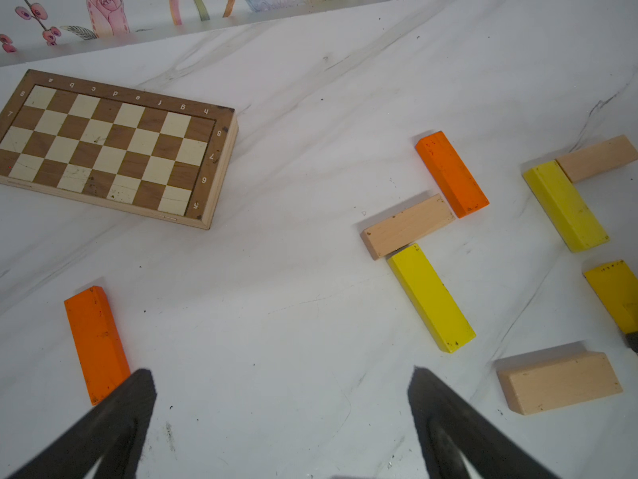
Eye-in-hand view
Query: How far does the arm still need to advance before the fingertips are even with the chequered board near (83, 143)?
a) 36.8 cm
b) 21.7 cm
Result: b
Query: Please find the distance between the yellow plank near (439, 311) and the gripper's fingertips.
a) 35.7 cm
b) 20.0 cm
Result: b
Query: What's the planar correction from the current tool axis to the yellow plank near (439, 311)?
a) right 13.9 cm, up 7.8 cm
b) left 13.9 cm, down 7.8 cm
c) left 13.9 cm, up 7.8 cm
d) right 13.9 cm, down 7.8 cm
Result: d
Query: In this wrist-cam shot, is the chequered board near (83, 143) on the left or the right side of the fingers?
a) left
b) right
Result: a
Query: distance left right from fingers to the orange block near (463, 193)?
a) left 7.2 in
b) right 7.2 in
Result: b
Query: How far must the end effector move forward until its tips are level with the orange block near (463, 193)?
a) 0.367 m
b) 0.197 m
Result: b
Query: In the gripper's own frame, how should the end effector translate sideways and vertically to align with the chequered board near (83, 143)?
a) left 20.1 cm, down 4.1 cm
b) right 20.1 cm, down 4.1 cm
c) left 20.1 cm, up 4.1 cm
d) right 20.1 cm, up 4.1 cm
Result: c
